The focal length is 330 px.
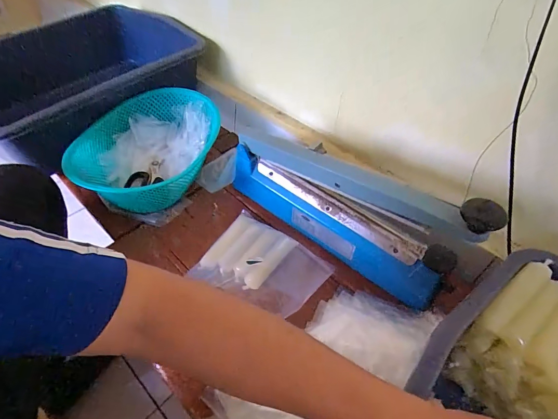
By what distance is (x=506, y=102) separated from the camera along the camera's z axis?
0.427m

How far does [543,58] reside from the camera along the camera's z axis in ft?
1.256

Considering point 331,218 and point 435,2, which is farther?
point 331,218

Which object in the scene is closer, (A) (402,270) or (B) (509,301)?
(B) (509,301)

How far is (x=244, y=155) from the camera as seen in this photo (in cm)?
60.3

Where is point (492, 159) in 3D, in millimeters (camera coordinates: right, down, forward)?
(316, -74, 493)

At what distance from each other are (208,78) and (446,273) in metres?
0.680

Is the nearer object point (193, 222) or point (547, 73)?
point (547, 73)

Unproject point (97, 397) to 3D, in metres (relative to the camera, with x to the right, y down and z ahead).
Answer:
(-0.358, 0.370, 0.658)

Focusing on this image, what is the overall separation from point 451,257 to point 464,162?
169mm

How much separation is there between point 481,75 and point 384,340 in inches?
14.22

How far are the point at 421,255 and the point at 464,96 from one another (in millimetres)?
223

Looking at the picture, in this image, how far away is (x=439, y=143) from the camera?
53.3cm

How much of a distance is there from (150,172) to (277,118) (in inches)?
11.53

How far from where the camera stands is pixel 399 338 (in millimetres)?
433

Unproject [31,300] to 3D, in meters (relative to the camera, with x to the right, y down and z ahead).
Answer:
(-0.168, 0.061, 0.226)

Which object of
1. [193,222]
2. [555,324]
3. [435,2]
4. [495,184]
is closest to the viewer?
[555,324]

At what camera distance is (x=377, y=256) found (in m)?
0.501

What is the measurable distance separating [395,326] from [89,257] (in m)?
0.383

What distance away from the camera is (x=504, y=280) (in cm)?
37.9

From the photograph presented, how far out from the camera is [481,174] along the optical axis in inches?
20.43

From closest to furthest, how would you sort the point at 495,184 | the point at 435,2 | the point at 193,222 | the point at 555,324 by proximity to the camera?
the point at 555,324
the point at 435,2
the point at 495,184
the point at 193,222

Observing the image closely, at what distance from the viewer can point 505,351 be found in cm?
35.9
